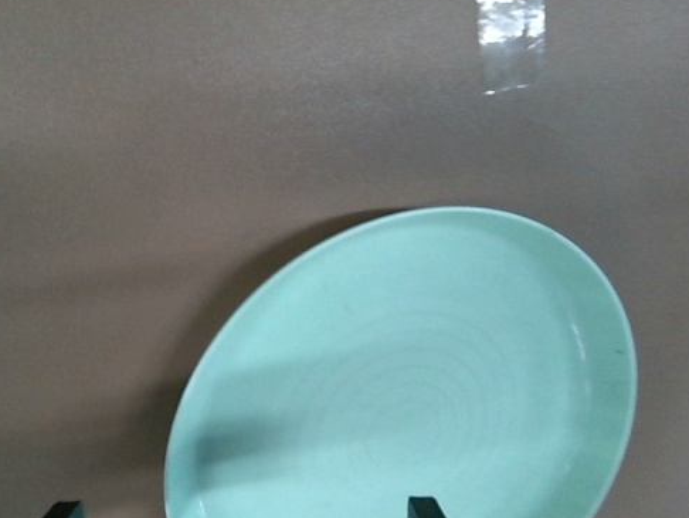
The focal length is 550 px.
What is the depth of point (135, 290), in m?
0.174
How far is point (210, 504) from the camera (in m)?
0.202
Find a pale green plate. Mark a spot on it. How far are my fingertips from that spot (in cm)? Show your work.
Where the fingertips would meet: pixel (249, 510), depth ~ 16.4 cm
Pale green plate: pixel (441, 352), depth ~ 20.8 cm
Forward = object depth - fingertip depth = 20.8 - 16.4 = 4.4 cm
Right of the fingertips ~ 7.0 cm
Down from the fingertips ~ -4.3 cm
Total distance = sqrt(forward**2 + right**2 + down**2) = sqrt(4.4**2 + 7.0**2 + (-4.3)**2) = 9.3 cm
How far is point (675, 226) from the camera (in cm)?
22.0
